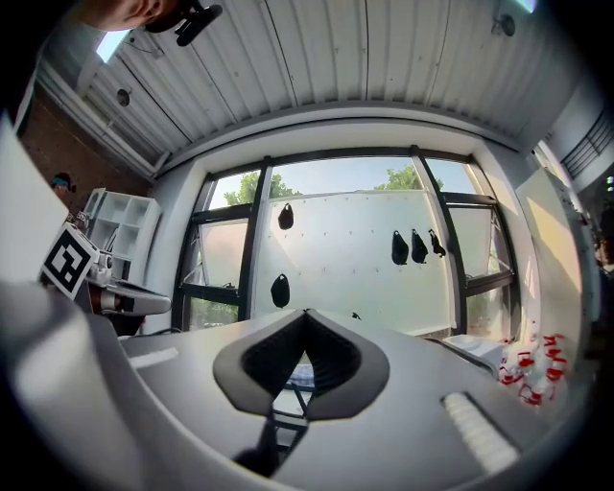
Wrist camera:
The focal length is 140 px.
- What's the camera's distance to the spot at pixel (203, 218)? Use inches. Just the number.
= 55.8
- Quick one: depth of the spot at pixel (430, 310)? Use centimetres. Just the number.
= 83.5
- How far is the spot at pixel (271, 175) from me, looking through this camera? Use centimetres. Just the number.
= 151.5
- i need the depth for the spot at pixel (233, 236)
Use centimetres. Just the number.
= 142.1
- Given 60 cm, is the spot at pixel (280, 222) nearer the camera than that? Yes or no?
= No.
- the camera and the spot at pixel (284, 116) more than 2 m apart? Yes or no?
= No.
